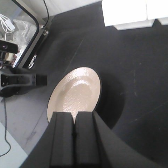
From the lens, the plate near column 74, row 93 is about 56.2 centimetres away.
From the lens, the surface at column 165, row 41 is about 49.0 centimetres away.
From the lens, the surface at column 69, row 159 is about 7.7 centimetres away.
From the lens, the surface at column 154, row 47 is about 50.3 centimetres away.
